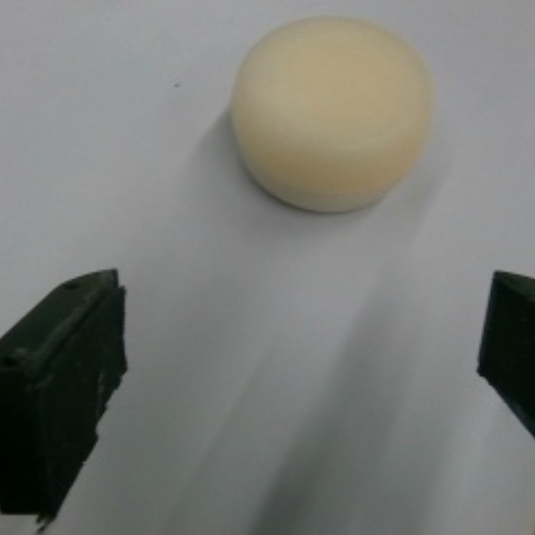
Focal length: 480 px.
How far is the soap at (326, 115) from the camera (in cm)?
15.3
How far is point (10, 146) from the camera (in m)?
0.188
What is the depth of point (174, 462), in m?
0.137
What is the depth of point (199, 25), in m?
0.219
